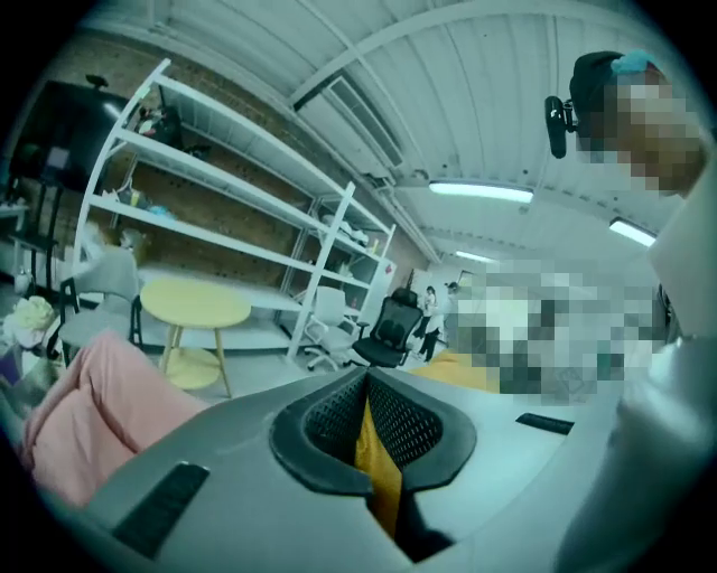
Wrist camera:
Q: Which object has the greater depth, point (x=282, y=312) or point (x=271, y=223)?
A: point (x=282, y=312)
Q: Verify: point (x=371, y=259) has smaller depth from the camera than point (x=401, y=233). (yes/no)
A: yes
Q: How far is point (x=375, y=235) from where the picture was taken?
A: roughly 2.71 m
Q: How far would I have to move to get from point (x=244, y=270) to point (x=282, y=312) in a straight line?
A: roughly 0.71 m
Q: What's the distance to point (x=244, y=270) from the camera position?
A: roughly 1.67 m
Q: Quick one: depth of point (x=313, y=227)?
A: roughly 1.82 m
